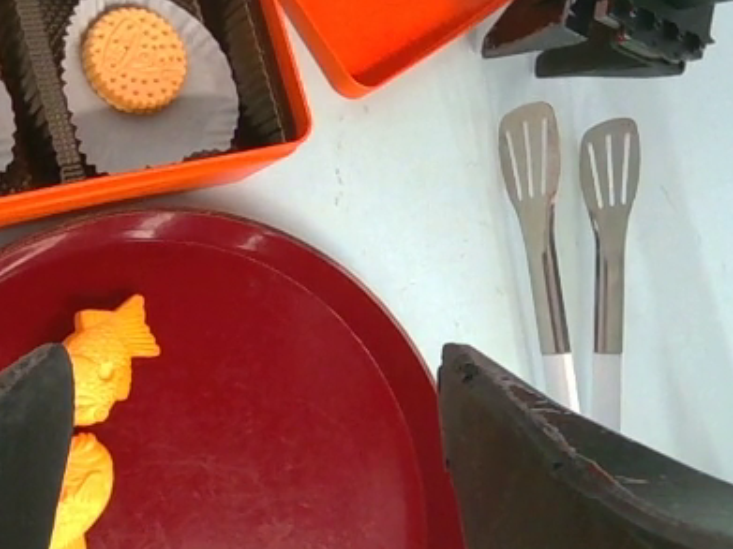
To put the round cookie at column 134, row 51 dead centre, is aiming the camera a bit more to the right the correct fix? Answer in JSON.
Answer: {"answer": "no"}
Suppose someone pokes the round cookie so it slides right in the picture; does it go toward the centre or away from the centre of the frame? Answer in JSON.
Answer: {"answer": "toward the centre"}
